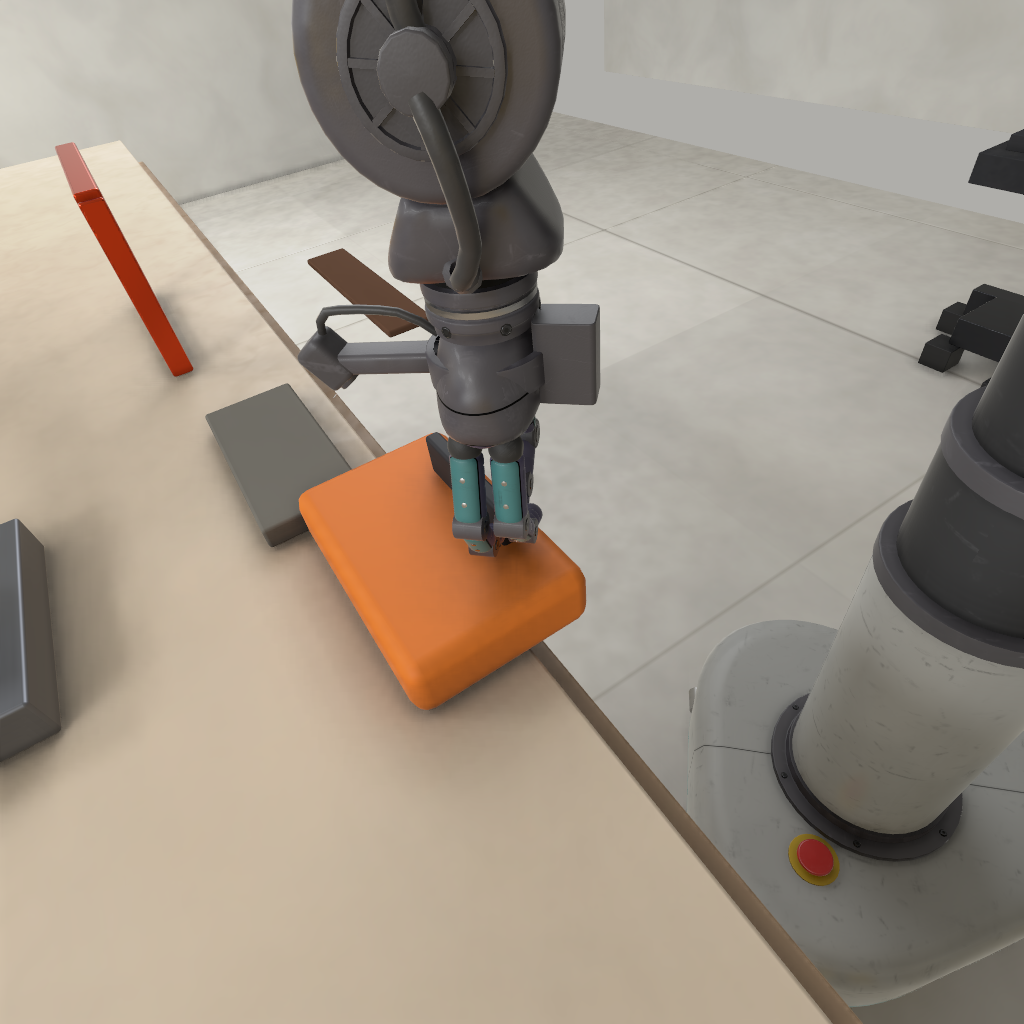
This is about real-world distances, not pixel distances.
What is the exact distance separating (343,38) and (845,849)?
0.77m

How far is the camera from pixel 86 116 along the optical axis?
2974mm

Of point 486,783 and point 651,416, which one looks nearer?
point 486,783

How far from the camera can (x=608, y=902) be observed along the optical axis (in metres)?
0.21

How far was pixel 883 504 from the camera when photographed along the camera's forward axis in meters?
1.31

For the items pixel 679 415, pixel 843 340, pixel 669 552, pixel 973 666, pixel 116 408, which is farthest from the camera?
pixel 843 340

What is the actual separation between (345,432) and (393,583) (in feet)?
0.57

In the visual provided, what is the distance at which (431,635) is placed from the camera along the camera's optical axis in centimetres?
25.2

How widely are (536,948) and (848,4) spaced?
14.125ft

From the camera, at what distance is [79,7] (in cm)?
276.6

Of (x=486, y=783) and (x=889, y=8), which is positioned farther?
(x=889, y=8)

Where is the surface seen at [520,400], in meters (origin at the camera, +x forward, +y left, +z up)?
(0.208, -0.003, 0.037)

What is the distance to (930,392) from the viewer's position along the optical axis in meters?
1.55

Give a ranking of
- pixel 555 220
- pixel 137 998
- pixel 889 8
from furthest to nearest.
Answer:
pixel 889 8
pixel 137 998
pixel 555 220

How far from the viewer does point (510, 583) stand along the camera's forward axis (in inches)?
10.50

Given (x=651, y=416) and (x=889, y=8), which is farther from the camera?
(x=889, y=8)

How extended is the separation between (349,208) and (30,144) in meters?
1.49

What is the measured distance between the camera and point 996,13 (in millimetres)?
2670

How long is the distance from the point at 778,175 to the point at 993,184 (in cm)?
163.1

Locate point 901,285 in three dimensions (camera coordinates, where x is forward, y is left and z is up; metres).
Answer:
(1.945, -1.214, 0.706)

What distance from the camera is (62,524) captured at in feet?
1.24

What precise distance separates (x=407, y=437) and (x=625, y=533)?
0.66 meters

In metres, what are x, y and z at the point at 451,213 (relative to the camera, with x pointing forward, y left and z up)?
(0.149, 0.014, 0.072)
